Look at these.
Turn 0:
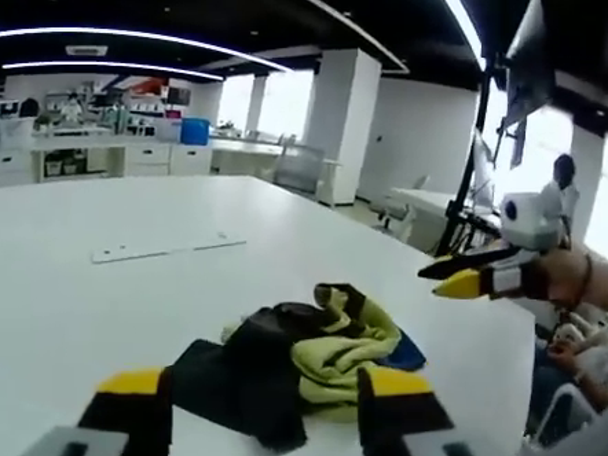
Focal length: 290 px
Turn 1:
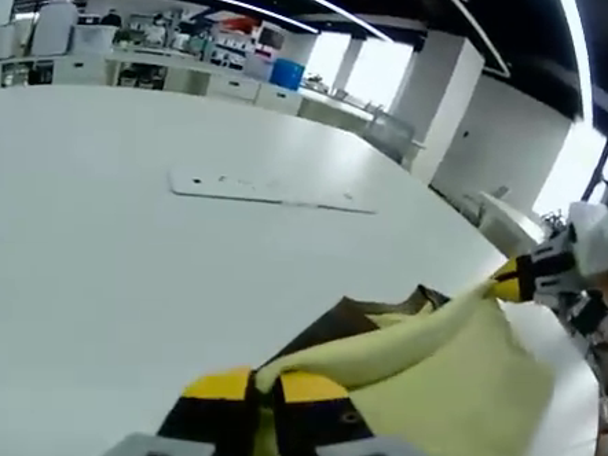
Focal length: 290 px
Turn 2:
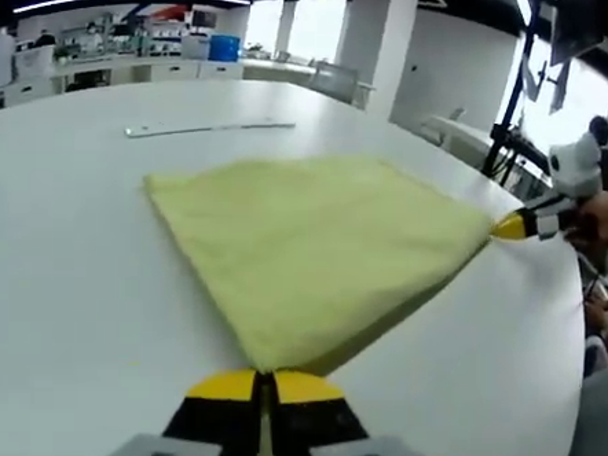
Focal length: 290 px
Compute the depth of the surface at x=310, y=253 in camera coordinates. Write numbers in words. Nineteen centimetres
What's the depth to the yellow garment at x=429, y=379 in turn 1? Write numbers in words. Eighteen centimetres
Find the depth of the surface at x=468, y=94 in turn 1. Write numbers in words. Three hundred sixty-two centimetres
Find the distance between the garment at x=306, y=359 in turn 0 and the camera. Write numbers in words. Twenty-three centimetres
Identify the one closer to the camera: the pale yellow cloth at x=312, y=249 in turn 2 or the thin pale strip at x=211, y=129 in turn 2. The pale yellow cloth
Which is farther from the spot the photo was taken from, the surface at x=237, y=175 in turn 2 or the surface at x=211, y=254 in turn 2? The surface at x=237, y=175 in turn 2
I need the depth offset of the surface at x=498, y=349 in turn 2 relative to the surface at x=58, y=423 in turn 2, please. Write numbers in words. Ten centimetres
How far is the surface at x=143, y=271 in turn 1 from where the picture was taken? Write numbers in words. Eighteen centimetres
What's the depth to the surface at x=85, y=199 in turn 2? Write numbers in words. Twenty centimetres
